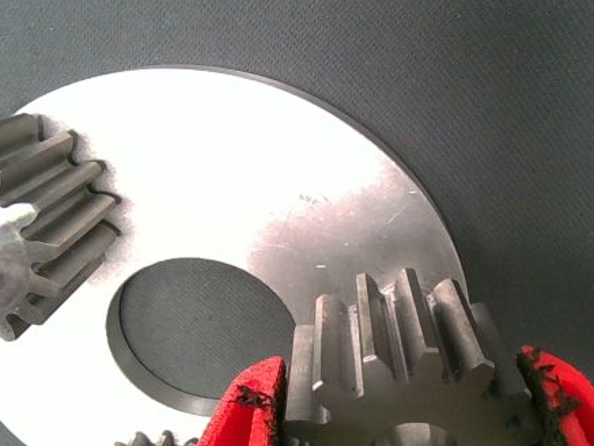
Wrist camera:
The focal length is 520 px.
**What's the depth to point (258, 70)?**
117 millimeters

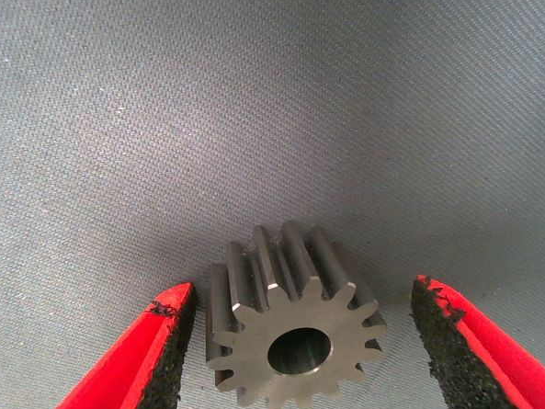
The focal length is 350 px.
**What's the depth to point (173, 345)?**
76 millimeters

